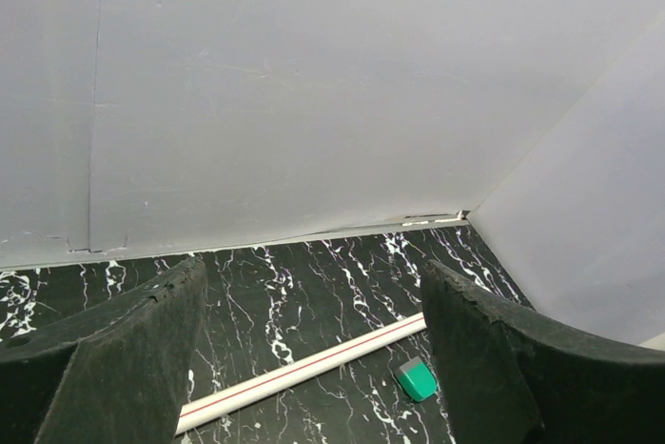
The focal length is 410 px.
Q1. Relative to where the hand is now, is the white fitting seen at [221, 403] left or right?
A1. For alignment with the white fitting seen at [221, 403], the direction of travel is left.

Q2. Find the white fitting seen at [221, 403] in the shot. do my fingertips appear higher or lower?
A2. In the shot, the fingertips appear higher than the white fitting seen at [221, 403].

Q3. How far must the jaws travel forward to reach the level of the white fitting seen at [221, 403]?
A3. The approach depth from the fingertips to the white fitting seen at [221, 403] is about 0.051 metres.

